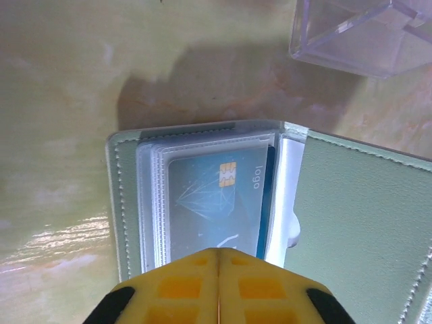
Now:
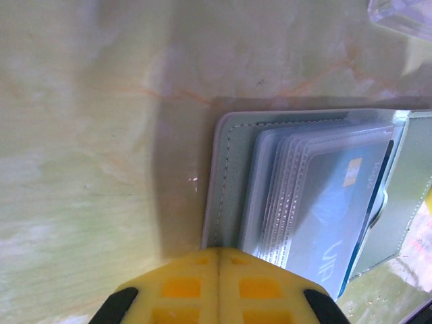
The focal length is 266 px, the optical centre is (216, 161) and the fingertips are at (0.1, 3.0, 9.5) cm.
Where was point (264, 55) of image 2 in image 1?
[216, 80]
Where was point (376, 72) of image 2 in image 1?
[305, 92]
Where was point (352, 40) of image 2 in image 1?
[280, 70]
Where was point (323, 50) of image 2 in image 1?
[258, 76]
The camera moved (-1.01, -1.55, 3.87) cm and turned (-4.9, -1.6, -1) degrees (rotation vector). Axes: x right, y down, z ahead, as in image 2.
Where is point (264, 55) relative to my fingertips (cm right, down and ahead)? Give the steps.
In image 1: (216, 80)
Lens distortion: small
Corrected for the turn = (216, 80) rotated by (4.9, 1.6, 1) degrees = (225, 54)
Parallax in x = 225 − 264 = -39 px
Pixels from centre = 225 − 216 = 9 px
Depth = (focal length × move right − pixels from centre × move ahead) ÷ parallax = (266 × (-1.01) − 9 × 3.87) ÷ (-39) = (-268.66 − 34.83) ÷ (-39) = -303.49 ÷ (-39) = 7.8 cm
Right of the camera = (x − centre x) × depth ÷ focal length = (264 − 216) × 7.8 ÷ 266 = 1.4 cm
Down from the camera = (y − centre y) × depth ÷ focal length = (55 − 161) × 7.8 ÷ 266 = -3.1 cm
Offset = (right, down, depth) − fingertips = (1.4, -3.1, 7.8) − (0.1, 3.0, 9.5) = (1.3, -6.1, -1.7) cm
Between the fingers? no
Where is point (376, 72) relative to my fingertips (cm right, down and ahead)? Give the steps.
In image 1: (305, 92)
Lens distortion: small
Corrected for the turn = (305, 92) rotated by (4.9, 1.6, 1) degrees = (317, 68)
Parallax in x = 317 − 376 = -59 px
Pixels from centre = 317 − 216 = 101 px
Depth = (focal length × move right − pixels from centre × move ahead) ÷ parallax = (266 × (-1.01) − 101 × 3.87) ÷ (-59) = (-268.66 − 390.87) ÷ (-59) = -659.53 ÷ (-59) = 11.2 cm
Right of the camera ≈ 6.9 cm
Down from the camera ≈ -3.8 cm
Offset = (right, down, depth) − fingertips = (6.9, -3.8, 11.2) − (0.1, 3.0, 9.5) = (6.8, -6.8, 1.7) cm
Between the fingers? no
